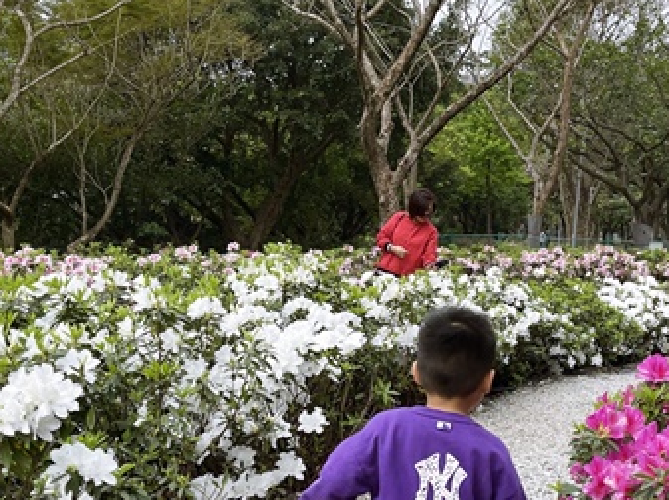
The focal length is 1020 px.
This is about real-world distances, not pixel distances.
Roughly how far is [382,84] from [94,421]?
9387mm

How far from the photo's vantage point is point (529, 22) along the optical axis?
2074cm

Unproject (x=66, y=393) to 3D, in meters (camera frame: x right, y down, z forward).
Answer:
(-0.71, 0.38, 2.72)

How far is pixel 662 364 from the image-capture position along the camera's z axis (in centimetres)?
363

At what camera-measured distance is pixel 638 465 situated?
2529 mm

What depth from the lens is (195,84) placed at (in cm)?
2371

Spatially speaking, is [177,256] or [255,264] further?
[177,256]

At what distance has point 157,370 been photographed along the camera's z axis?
12.0ft

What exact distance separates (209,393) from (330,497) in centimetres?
153

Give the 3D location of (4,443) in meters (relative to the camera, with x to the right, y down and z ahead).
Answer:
(-0.87, 0.52, 2.73)

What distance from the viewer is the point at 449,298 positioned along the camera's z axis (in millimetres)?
7192

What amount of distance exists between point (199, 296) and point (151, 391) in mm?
730

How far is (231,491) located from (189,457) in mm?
298

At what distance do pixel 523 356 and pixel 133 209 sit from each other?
2039 cm

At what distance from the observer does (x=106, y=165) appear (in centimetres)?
2620

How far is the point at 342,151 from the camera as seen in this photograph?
1077 inches

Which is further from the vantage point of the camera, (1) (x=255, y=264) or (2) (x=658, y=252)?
(2) (x=658, y=252)

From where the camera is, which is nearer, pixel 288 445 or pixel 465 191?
pixel 288 445

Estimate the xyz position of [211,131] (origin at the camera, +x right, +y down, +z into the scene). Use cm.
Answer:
(-311, -299, 2629)

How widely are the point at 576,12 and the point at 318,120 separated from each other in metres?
7.70

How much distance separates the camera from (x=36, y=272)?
7.93 m

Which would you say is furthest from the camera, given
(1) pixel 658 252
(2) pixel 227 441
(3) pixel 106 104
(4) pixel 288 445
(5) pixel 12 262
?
(3) pixel 106 104

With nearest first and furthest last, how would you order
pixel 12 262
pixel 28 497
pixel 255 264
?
pixel 28 497 < pixel 255 264 < pixel 12 262
